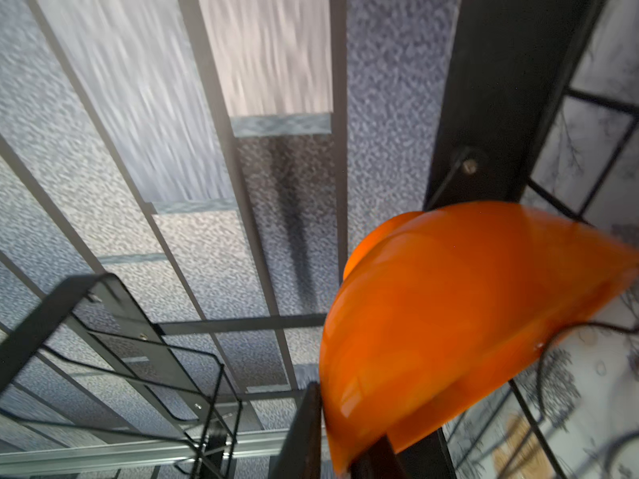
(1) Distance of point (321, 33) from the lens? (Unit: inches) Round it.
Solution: 7 inches
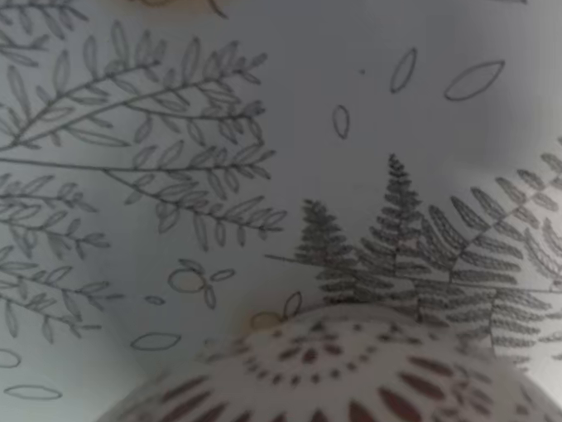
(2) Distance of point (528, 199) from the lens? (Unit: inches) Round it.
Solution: 4 inches
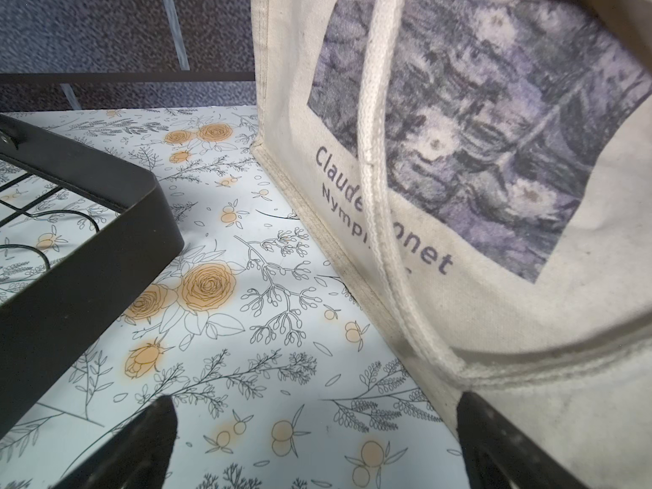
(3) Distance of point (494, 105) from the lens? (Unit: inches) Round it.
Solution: 6 inches
